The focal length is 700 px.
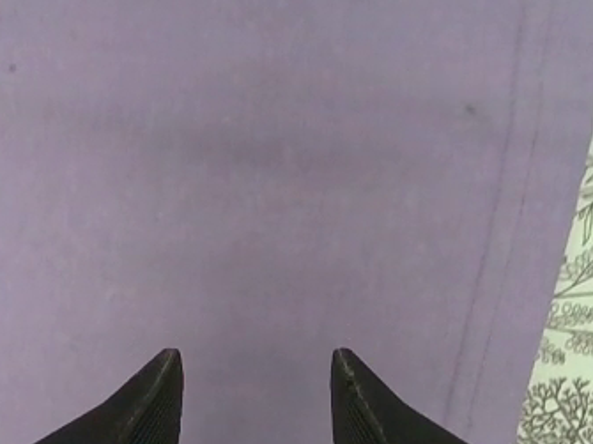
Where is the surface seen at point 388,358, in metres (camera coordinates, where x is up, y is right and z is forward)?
(-0.037, 0.025, 0.189)

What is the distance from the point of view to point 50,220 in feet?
0.619

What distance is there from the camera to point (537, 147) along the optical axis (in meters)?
0.179

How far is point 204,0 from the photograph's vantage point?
0.583 ft

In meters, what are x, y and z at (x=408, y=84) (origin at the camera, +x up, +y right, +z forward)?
(0.034, 0.028, 0.178)

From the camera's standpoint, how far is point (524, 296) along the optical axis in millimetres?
184

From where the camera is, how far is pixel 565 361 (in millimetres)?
187

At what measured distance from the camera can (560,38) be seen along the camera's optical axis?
17.5 centimetres

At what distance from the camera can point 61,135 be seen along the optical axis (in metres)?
0.185

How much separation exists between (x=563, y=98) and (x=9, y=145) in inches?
5.66

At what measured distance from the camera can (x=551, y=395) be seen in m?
0.188

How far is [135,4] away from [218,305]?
8.1 cm

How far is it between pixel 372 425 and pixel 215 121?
0.105 metres

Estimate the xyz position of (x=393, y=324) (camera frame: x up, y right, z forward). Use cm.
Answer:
(-2.8, 2.6, 18.7)

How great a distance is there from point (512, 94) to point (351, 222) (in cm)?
5.0

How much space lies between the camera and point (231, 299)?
0.189 meters

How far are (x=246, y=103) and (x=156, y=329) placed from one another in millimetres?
67

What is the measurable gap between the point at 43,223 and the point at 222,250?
50 mm
